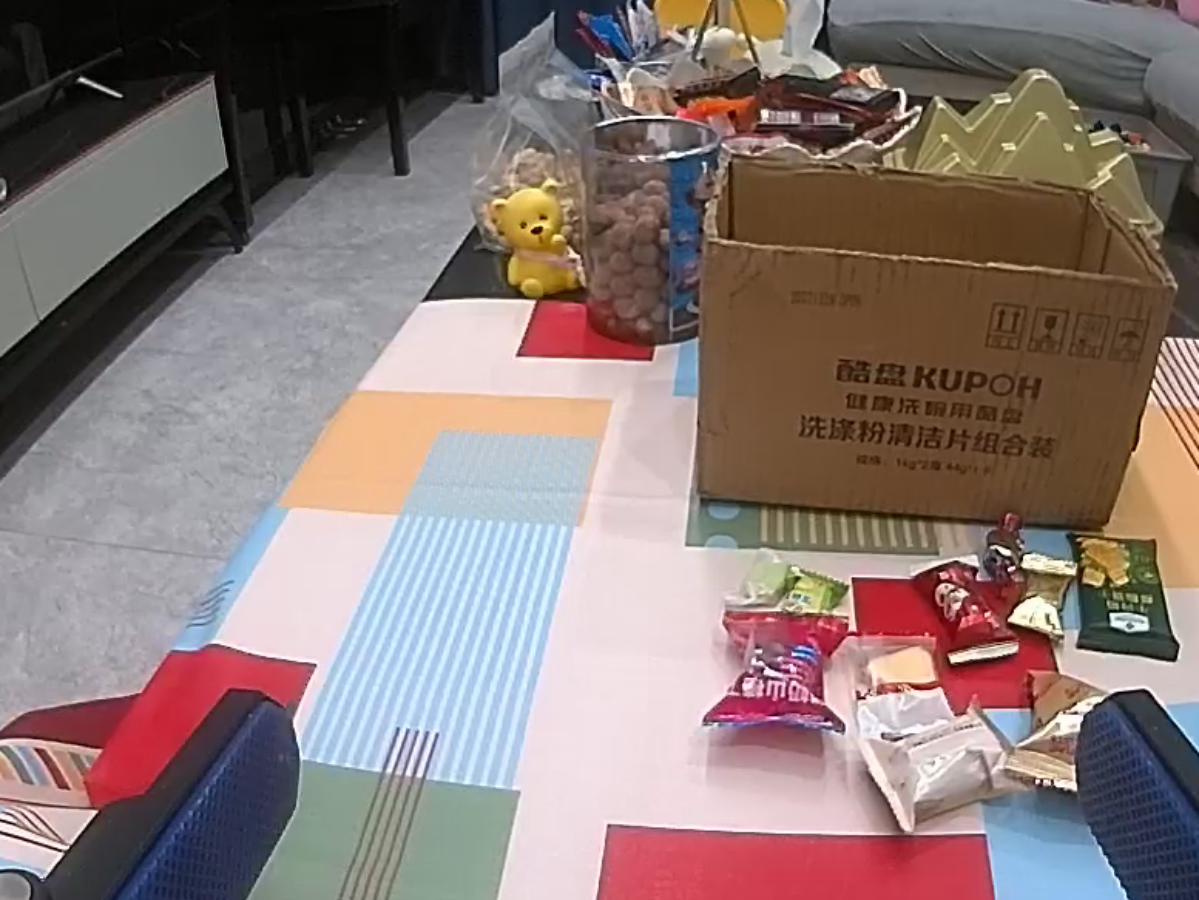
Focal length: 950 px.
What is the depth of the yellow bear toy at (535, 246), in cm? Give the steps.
Actual size ≈ 8.9 cm
Edges: (518, 188), (550, 296)
Apparent size = √((550 - 518)² + (296 - 188)²) = 113 px
Distance from the camera = focal length · actual size / apparent size = 950 · 8.9 / 113 = 74.8 cm
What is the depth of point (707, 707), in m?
0.407
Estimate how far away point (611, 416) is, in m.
0.598
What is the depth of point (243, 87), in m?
1.851
